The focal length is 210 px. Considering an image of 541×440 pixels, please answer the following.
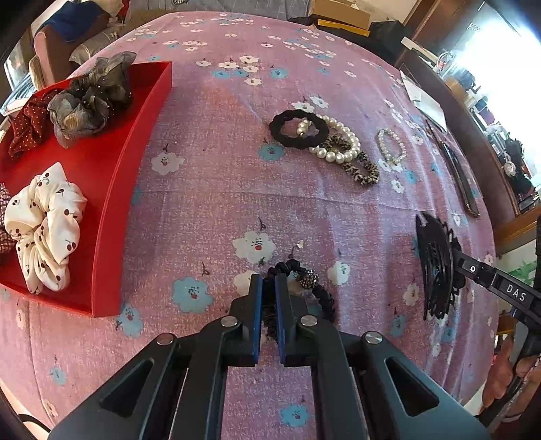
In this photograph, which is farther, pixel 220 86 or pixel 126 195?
pixel 220 86

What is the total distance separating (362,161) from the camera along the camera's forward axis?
0.647 feet

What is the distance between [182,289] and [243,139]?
0.131 metres

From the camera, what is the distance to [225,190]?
14.9 cm

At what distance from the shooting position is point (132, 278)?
111 mm

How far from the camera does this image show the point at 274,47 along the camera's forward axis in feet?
0.895

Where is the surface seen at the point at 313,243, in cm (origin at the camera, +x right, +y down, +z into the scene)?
(3.2, 1.3, 15.0)

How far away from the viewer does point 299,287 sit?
13.5 cm

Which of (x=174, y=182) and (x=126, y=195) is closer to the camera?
(x=126, y=195)

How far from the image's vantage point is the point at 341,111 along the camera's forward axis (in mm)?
229

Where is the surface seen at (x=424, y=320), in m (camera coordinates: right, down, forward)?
(0.156, 0.094, 0.150)

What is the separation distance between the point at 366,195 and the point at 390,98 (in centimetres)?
29.6

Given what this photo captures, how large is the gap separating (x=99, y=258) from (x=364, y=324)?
0.182 m

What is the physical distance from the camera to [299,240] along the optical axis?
0.487 ft

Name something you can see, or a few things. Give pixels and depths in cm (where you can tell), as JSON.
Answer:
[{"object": "black beaded hair tie", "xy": [306, 284]}, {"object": "pearl bracelets", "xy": [338, 142]}, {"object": "pink floral cloth", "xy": [236, 169], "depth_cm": 15.8}]

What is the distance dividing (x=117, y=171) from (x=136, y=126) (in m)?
0.041

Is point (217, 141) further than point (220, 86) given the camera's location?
No

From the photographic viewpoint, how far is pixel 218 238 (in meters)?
0.136
